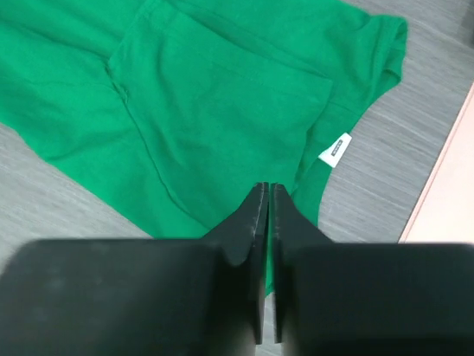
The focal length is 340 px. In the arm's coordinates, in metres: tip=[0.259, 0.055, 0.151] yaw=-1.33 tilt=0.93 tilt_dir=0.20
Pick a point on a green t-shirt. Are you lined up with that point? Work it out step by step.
Green t-shirt: pixel (180, 75)
Spot straight below the gripper: (260, 180)
Offset right in the picture ≈ -0.066 m
Offset up in the picture ≈ 0.084 m
Picture right, in the arm's axes = (cos(yaw), sin(yaw)) = (cos(-1.33), sin(-1.33)) = (0.238, -0.971)
Picture up, in the arm's axes = (-sin(yaw), cos(yaw)) = (0.971, 0.238)
Move = offset right * picture right + offset up * picture up = -0.066 * (0.238, -0.971) + 0.084 * (0.971, 0.238) = (0.066, 0.084) m
New position = tip + move = (0.259, 0.055) + (0.066, 0.084) = (0.325, 0.139) m
Length of the move = sqrt(0.066^2 + 0.084^2) = 0.107 m
Lined up (within 0.02 m)? 0.107 >= 0.02, so no
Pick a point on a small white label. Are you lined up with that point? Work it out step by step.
Small white label: pixel (334, 153)
Spot straight below the gripper: (260, 180)
Offset right in the picture ≈ 0.062 m
Offset up in the picture ≈ 0.024 m
Picture right, in the arm's axes = (cos(yaw), sin(yaw)) = (cos(-1.33), sin(-1.33)) = (0.238, -0.971)
Picture up, in the arm's axes = (-sin(yaw), cos(yaw)) = (0.971, 0.238)
Move = offset right * picture right + offset up * picture up = 0.062 * (0.238, -0.971) + 0.024 * (0.971, 0.238) = (0.038, -0.054) m
New position = tip + move = (0.259, 0.055) + (0.038, -0.054) = (0.297, 0.001) m
Length of the move = sqrt(0.038^2 + (-0.054)^2) = 0.066 m
Lined up (within 0.02 m)? 0.066 >= 0.02, so no
